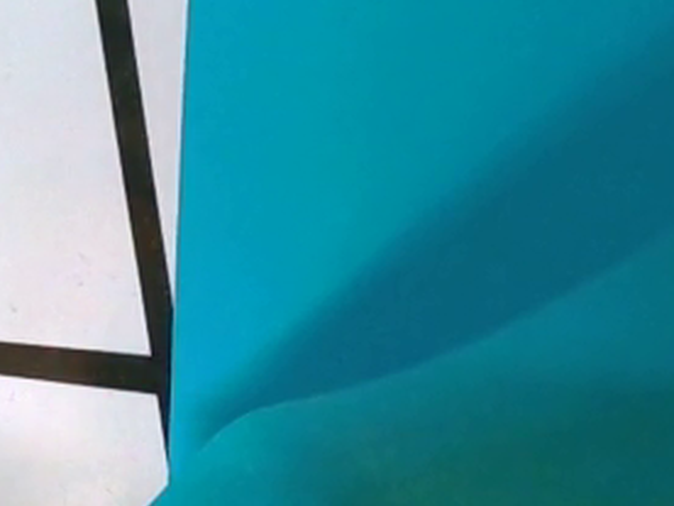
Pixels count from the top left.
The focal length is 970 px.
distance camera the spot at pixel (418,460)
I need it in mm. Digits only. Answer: 75
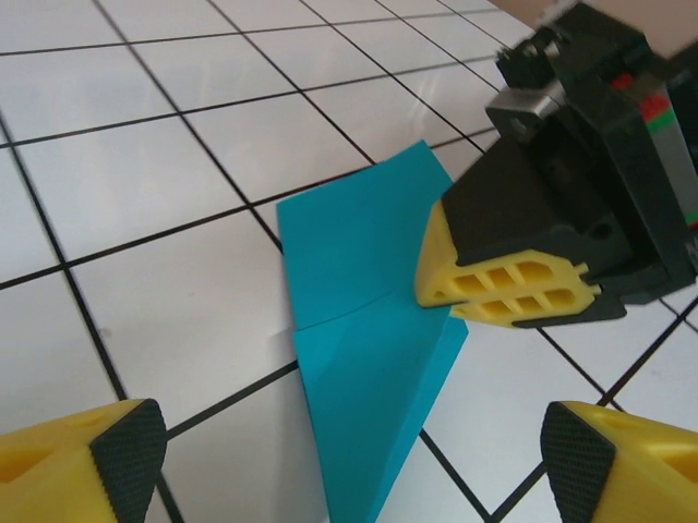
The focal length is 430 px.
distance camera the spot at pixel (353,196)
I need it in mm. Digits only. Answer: 269
